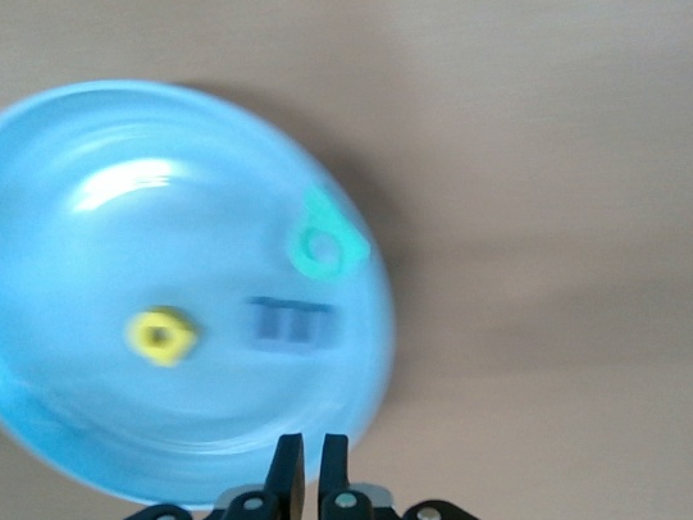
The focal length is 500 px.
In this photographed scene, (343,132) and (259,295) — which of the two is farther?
(259,295)

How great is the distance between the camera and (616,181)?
7.80 inches

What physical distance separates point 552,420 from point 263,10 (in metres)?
0.220

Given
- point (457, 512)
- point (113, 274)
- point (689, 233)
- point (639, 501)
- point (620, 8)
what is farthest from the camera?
point (639, 501)

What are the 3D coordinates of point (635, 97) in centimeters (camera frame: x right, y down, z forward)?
(10.9, -6.1, 18.8)

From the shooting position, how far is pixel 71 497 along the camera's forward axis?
0.277 meters

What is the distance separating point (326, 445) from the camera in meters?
0.151

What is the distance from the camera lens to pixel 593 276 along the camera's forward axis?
0.692 ft

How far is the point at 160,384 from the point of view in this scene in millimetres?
242

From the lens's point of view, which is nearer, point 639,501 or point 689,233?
point 689,233

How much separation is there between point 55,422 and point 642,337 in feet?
0.921

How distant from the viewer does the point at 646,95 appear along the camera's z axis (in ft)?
0.615

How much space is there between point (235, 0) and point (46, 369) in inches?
7.51

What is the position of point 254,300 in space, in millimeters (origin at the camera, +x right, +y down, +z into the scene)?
(-41, 18, 222)

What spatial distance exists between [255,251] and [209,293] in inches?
1.22

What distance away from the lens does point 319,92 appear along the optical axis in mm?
197

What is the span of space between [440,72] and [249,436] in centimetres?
18.7

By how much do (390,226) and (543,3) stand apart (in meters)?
0.099

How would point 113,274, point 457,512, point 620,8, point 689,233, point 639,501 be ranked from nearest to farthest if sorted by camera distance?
point 457,512 < point 620,8 < point 689,233 < point 113,274 < point 639,501

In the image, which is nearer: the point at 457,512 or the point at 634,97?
the point at 457,512

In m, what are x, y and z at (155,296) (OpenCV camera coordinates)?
(-0.088, 0.017, 0.227)

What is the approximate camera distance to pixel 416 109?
0.644 ft

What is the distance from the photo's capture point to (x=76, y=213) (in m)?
0.217
